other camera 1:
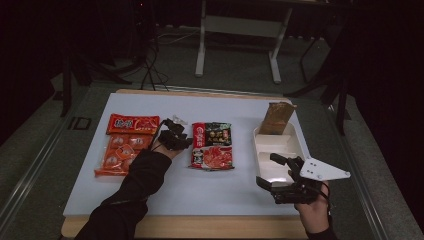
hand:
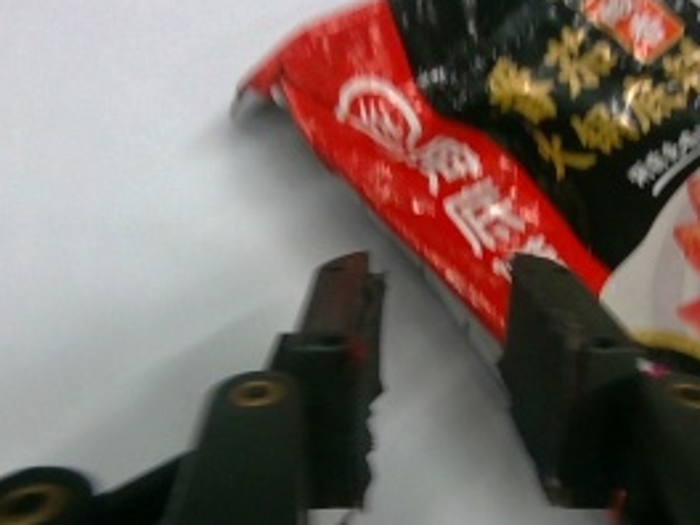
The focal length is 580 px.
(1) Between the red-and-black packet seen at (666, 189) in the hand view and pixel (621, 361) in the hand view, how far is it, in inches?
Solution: 4 inches
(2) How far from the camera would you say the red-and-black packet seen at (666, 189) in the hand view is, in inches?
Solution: 6 inches
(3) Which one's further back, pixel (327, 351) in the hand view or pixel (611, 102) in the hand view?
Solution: Pixel (611, 102) in the hand view
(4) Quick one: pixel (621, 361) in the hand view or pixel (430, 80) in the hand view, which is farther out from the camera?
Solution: Pixel (430, 80) in the hand view
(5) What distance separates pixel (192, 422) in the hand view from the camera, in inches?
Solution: 6 inches
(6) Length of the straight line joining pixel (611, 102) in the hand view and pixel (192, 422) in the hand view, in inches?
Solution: 6 inches
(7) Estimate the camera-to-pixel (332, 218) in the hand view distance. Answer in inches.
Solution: 7 inches
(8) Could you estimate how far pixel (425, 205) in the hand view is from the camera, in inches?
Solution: 6 inches
